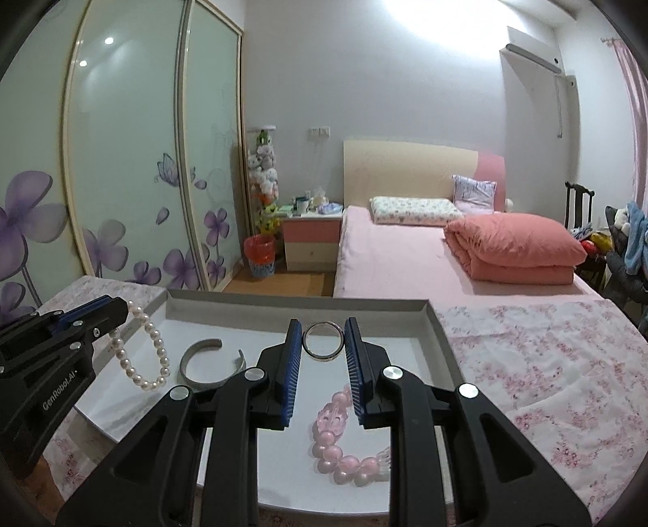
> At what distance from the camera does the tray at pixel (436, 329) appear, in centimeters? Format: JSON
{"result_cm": 21.5}
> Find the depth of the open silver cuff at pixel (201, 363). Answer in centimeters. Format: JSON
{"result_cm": 21.1}
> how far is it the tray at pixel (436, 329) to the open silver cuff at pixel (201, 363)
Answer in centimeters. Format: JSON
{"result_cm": 23.1}
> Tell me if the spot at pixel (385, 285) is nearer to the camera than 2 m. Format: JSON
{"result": true}
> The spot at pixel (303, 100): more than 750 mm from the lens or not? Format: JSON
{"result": true}
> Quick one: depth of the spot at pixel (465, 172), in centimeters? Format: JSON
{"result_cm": 173.7}
